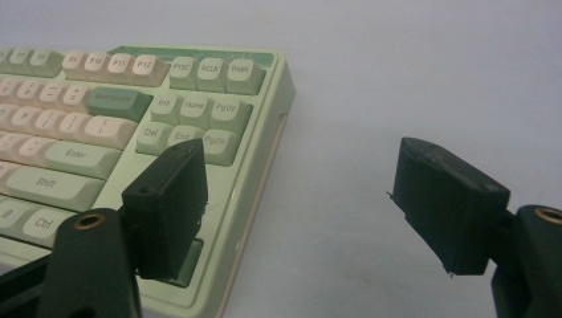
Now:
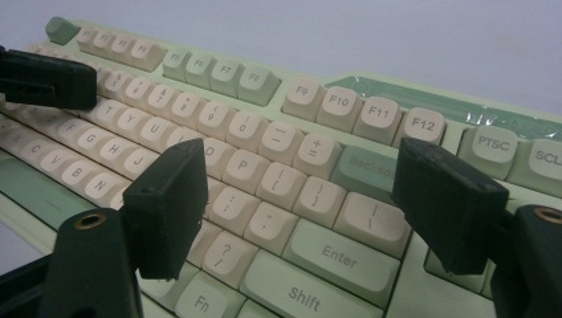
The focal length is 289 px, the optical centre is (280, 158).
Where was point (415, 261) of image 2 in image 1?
[131, 148]
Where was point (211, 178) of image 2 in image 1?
[1, 130]
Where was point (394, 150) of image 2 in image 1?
[135, 87]
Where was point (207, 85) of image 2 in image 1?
[11, 70]
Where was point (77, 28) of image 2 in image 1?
out of view
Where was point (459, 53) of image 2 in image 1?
[230, 27]
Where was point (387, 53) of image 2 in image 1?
[181, 35]
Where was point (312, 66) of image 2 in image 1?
hidden
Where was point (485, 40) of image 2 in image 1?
[250, 16]
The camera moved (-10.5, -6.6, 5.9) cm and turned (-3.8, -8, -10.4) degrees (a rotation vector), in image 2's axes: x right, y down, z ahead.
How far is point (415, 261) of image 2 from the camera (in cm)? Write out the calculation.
In image 1: (131, 148)
Lens distortion: small
With the camera's turn undone = (131, 148) rotated by (3.8, 8, 10.4) degrees = (184, 108)
Parallax in x = 184 - 415 = -231 px
Pixels from centre = 184 - 280 = -96 px
Depth = (focal length × move right - pixels from centre × move ahead) / parallax = (289 × (-10.5) - (-96) × 5.9) / (-231) = (-3034.5 - (-566.4)) / (-231) = -2468.1 / (-231) = 10.7 cm
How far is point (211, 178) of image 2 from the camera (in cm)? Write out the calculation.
In image 1: (1, 130)
Lens distortion: small
With the camera's turn undone = (1, 130) rotated by (3.8, 8, 10.4) degrees = (77, 73)
Parallax in x = 77 - 211 = -134 px
Pixels from centre = 77 - 280 = -203 px
Depth = (focal length × move right - pixels from centre × move ahead) / parallax = (289 × (-10.5) - (-203) × 5.9) / (-134) = (-3034.5 - (-1197.7)) / (-134) = -1836.8 / (-134) = 13.7 cm
